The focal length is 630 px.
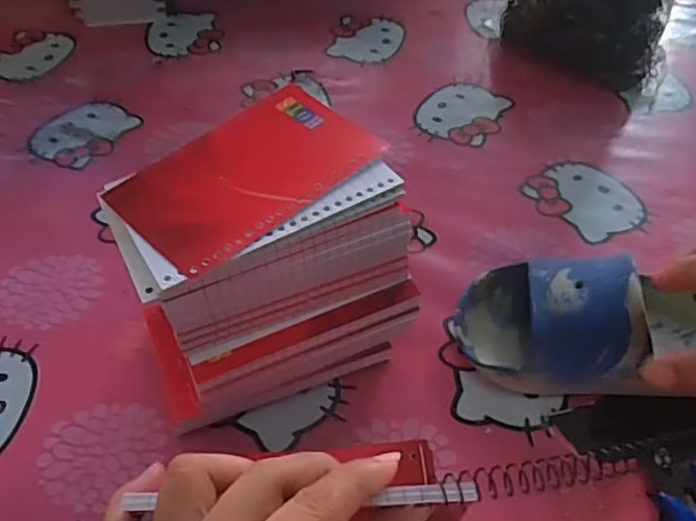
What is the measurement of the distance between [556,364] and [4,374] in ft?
1.067

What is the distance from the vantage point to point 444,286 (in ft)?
1.385

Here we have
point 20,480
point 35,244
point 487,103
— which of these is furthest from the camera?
point 487,103

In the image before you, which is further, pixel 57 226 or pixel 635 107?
pixel 635 107

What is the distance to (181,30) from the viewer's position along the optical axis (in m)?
0.626

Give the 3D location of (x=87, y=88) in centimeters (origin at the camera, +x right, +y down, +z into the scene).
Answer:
(-23.5, -15.5, 56.9)

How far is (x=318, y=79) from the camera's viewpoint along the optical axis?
57.2cm

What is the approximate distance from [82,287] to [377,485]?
278 millimetres

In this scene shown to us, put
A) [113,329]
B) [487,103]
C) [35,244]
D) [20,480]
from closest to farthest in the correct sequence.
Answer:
[20,480] → [113,329] → [35,244] → [487,103]

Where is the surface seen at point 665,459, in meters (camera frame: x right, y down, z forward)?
(0.171, 0.107, 0.340)

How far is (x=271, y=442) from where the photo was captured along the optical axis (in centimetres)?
35.5

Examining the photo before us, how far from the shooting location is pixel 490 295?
15.73 inches

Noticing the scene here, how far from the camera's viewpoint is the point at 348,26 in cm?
62.9

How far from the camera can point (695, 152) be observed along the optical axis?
512mm

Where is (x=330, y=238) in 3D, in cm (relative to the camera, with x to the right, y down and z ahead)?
(-0.9, -1.1, 31.3)

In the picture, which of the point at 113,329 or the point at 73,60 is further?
the point at 73,60

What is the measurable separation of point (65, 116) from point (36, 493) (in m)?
0.329

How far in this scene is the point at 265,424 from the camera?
36.1cm

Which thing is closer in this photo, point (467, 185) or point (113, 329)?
point (113, 329)

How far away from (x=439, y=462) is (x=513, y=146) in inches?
10.85

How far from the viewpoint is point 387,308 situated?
1.157 ft

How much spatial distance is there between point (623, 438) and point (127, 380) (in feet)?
0.939

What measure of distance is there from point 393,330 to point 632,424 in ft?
0.469
